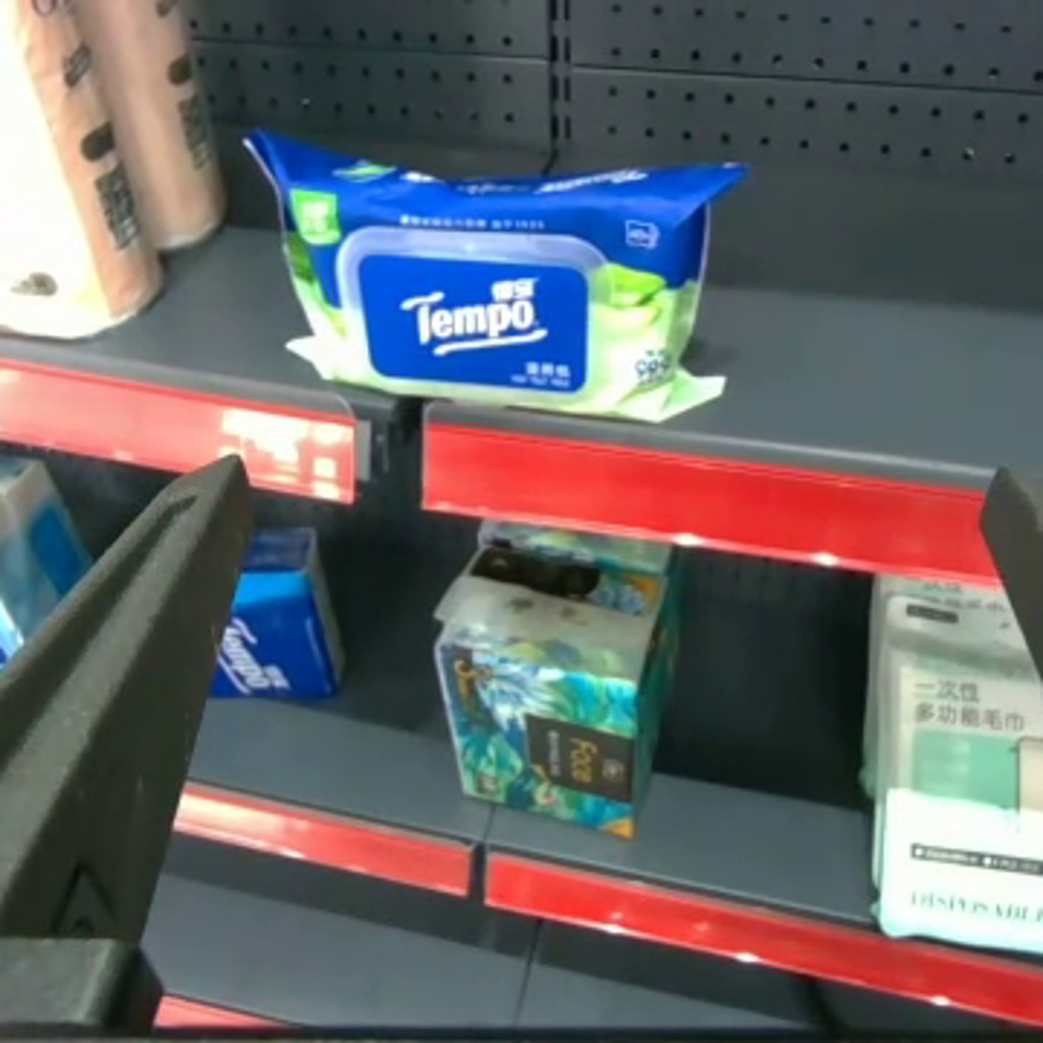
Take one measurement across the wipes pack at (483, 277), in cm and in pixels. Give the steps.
Real size ≈ 17.0 cm
Edge pixels: (290, 263), (695, 293)
Apparent size = √((695 − 290)² + (293 − 263)²) = 406 px
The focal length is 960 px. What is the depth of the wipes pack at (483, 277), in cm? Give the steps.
Depth = focal length × real size / apparent size = 960 × 17.0 / 406 = 40.2 cm
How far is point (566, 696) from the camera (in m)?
0.598
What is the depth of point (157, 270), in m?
0.500
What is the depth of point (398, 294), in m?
0.391
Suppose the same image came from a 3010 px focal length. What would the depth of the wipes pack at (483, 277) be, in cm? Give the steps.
Depth = focal length × real size / apparent size = 3010 × 17.0 / 406 = 126.0 cm
